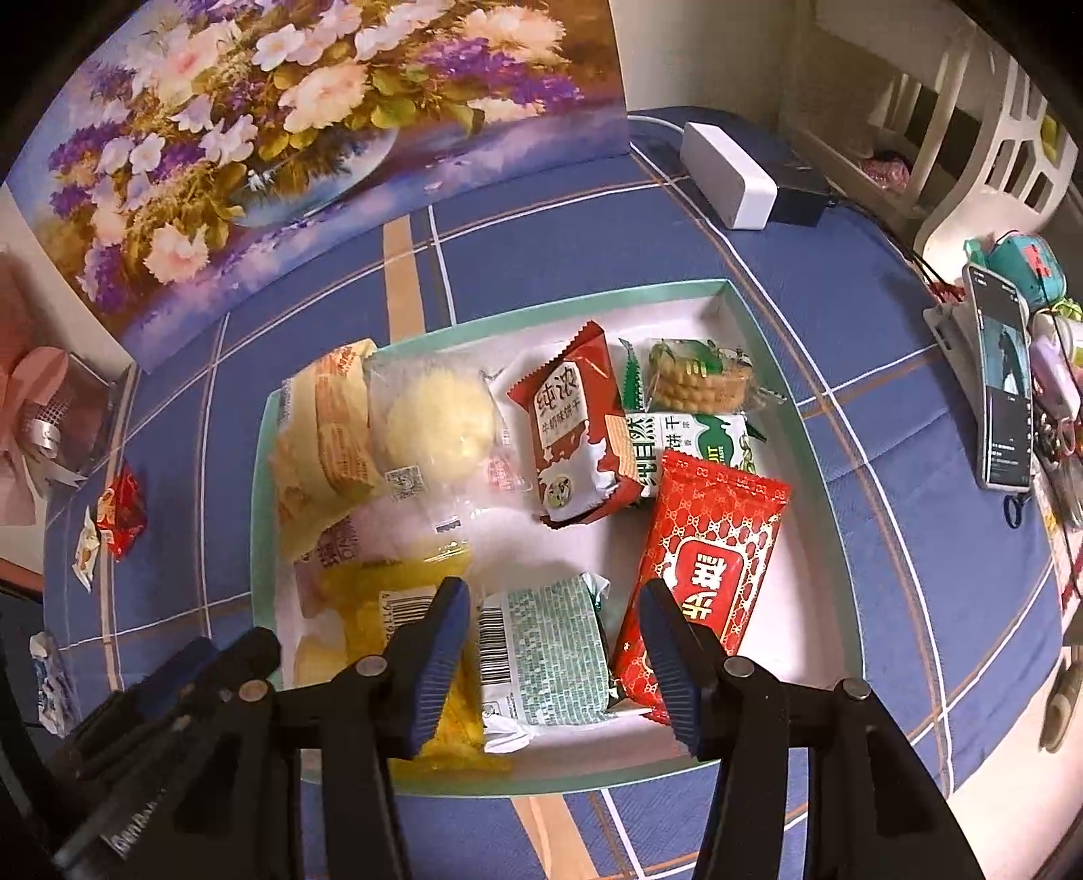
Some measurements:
Quick one: the brown-red packet at [584, 459] wider than 11 centimetres? -> Nope.
With respect to the brown-red packet at [584, 459], what is the relative position of the red packet at [712, 536] along the camera's left/right, up/down and forward/back axes? -> Right by 5 centimetres, then down by 3 centimetres, then back by 0 centimetres.
